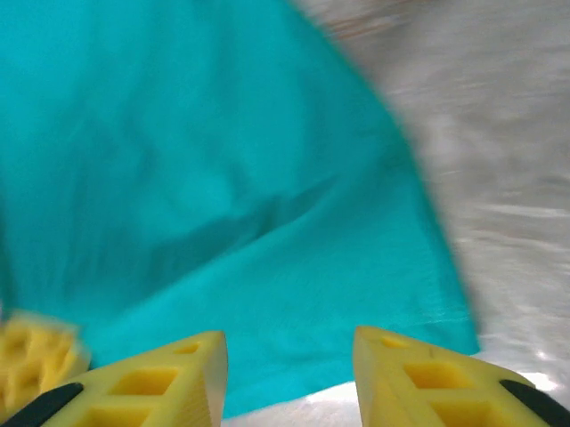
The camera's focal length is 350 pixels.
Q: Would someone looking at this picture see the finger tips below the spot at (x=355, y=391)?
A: No.
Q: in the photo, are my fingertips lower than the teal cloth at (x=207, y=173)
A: Yes.
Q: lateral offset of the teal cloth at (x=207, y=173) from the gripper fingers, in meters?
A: 0.050m left.
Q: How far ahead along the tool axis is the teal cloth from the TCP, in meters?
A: Approx. 0.138m.
